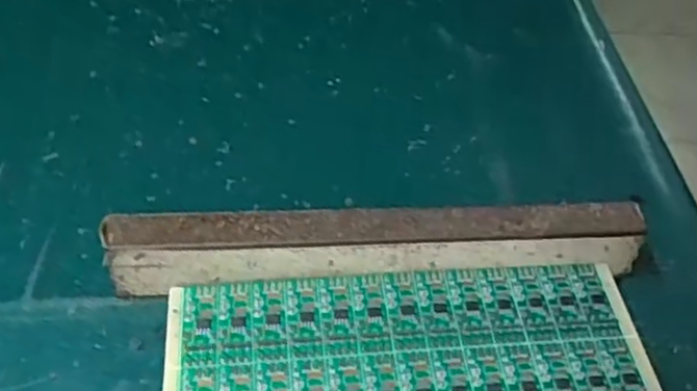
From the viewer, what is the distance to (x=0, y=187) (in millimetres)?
307

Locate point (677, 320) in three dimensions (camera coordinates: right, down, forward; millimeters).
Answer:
(126, 48, 279)

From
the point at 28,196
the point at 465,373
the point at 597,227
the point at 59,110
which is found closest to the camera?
the point at 465,373

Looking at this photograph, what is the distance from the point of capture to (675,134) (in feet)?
5.46

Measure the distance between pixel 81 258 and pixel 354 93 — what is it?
155mm

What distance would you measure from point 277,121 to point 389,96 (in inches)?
2.38

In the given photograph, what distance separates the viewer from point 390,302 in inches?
10.33

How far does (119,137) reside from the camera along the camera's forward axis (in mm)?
333

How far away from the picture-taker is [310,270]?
0.881 feet

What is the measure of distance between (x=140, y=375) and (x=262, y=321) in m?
0.04

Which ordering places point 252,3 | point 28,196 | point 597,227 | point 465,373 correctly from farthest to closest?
1. point 252,3
2. point 28,196
3. point 597,227
4. point 465,373

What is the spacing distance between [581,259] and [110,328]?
17.7 cm

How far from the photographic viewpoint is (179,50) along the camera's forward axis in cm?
38.1

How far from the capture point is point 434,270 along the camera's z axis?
0.27 meters

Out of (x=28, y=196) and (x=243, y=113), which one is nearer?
(x=28, y=196)

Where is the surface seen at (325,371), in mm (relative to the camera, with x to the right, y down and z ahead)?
(-8, 59, 242)

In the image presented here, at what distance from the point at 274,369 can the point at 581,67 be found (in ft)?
0.84

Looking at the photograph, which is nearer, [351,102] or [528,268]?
[528,268]

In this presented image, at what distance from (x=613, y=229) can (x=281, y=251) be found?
12.4 centimetres

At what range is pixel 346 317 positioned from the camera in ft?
0.84

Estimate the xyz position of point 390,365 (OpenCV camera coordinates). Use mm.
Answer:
(14, 58, 246)

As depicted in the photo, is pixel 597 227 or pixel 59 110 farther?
pixel 59 110

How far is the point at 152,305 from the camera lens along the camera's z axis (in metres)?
0.27
